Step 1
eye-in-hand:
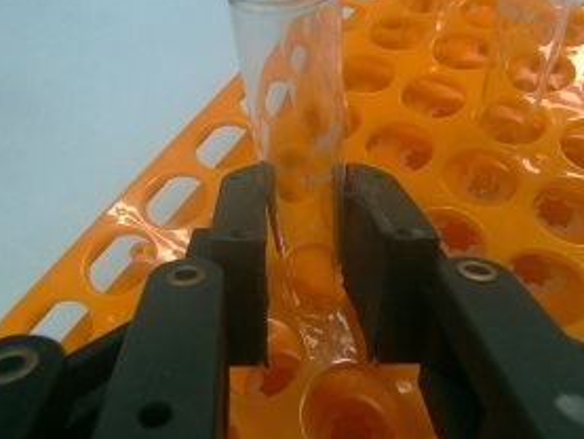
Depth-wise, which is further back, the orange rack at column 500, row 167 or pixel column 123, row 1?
Pixel column 123, row 1.

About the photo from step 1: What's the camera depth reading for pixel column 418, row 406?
The camera is 8.4 centimetres from pixel column 418, row 406.

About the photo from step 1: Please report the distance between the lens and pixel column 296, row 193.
Pixel column 296, row 193 sits about 8.6 centimetres away.

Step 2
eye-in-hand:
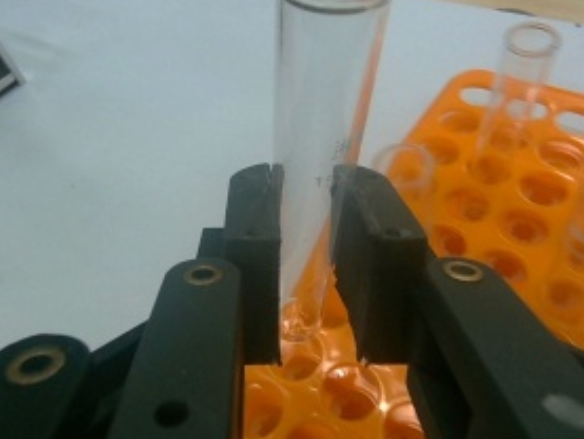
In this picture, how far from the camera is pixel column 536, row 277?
Estimated at 16.8 centimetres.

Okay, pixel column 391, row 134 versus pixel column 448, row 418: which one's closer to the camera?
Pixel column 448, row 418 is closest.

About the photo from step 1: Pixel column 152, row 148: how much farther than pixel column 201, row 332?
By about 14.2 centimetres.

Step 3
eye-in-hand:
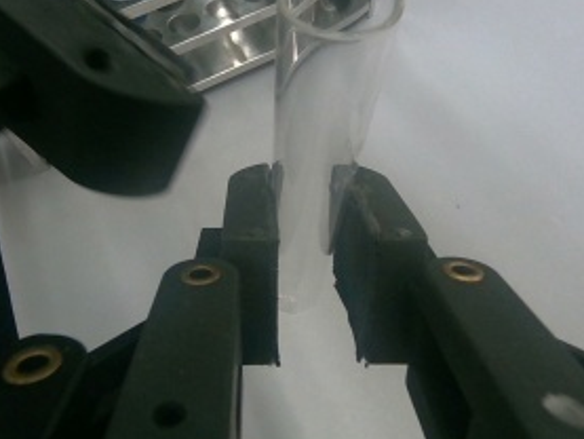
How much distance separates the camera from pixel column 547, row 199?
That's 22.5 centimetres.

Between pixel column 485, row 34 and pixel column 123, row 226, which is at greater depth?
The more distant is pixel column 485, row 34.

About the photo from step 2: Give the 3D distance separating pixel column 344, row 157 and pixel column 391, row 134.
My estimate is 21.7 centimetres.

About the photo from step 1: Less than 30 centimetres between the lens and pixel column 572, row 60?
yes

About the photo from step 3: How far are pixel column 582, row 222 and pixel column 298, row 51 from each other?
The distance is about 20.5 centimetres.

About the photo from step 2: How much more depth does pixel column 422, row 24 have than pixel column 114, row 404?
About 28.9 centimetres.

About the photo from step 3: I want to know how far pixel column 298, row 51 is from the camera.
6.4 centimetres, roughly.

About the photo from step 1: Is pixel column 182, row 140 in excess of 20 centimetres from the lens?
no

